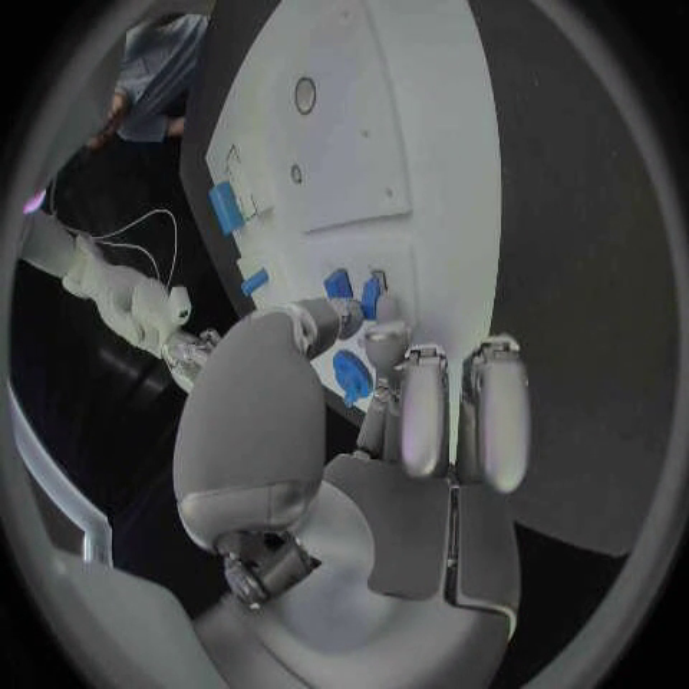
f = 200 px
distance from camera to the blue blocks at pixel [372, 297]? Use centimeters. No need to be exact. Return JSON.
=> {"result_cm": 13}
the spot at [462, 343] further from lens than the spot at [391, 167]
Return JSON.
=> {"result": true}
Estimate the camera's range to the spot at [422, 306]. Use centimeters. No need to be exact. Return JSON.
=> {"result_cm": 13}
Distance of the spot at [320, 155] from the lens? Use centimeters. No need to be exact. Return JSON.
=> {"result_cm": 11}
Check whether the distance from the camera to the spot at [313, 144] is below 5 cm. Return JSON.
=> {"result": false}
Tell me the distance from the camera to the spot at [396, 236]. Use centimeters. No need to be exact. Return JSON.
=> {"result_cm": 12}
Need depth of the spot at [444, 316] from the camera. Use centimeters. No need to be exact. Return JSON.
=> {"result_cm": 12}
